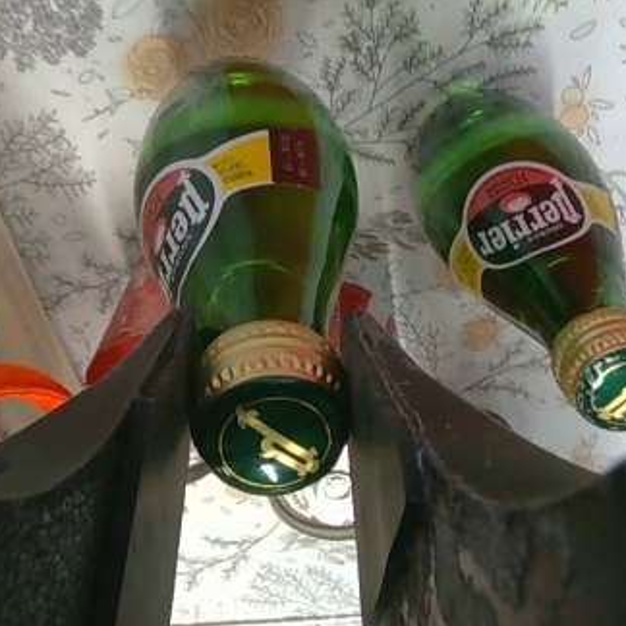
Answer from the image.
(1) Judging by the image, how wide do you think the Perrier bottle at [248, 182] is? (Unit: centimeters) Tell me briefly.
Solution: A gripper closing on the Perrier bottle at [248, 182] needs an opening of about 4.0 centimeters.
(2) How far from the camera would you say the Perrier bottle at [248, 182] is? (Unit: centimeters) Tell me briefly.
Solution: Relative to the camera, the Perrier bottle at [248, 182] sits at a depth of 16.7 centimeters.
